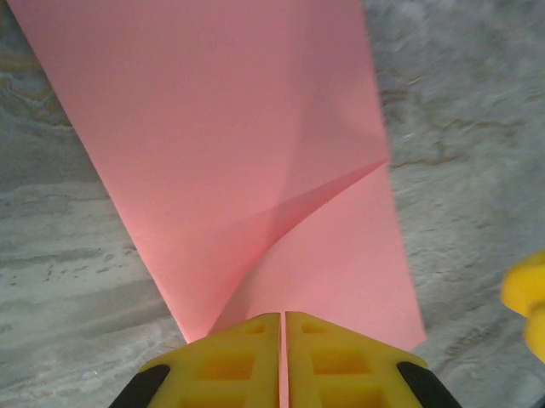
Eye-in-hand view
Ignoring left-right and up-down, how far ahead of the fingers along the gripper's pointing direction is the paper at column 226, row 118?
It's 3.7 cm.

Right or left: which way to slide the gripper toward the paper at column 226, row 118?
Should be left.

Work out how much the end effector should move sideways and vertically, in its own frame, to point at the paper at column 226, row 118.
You'd move 1.8 cm left and 5.1 cm up.

